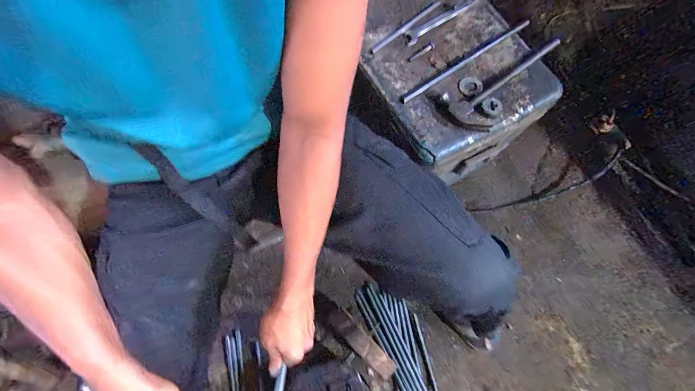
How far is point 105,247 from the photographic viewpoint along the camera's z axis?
0.47 meters

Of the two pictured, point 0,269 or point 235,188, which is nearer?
point 0,269

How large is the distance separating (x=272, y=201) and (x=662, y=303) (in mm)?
1041

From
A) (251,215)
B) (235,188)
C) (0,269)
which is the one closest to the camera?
(0,269)

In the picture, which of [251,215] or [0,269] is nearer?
[0,269]

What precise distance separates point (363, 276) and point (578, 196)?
667 mm

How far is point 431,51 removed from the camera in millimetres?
631

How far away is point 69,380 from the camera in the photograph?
2.512 feet

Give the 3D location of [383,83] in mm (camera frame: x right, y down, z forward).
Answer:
(69, -217, 604)

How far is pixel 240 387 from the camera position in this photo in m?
0.76

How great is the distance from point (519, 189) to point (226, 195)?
0.93 meters

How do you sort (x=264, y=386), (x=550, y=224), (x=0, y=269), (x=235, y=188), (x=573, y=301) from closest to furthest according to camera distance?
(x=0, y=269)
(x=235, y=188)
(x=264, y=386)
(x=573, y=301)
(x=550, y=224)

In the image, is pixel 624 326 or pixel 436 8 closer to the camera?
pixel 436 8

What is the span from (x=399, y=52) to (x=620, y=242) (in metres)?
0.80

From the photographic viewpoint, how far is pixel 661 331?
825mm

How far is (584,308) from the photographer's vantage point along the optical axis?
83.9cm

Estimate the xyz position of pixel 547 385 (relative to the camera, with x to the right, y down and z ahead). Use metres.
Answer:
(0.508, 0.483, 0.791)

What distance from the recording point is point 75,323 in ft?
1.04

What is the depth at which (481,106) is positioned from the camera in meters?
0.57

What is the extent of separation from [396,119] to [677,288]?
0.89 metres

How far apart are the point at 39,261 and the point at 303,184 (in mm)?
268

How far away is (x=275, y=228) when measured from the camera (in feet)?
1.75

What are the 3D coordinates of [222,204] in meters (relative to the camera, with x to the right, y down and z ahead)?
(-0.181, 0.013, 0.450)
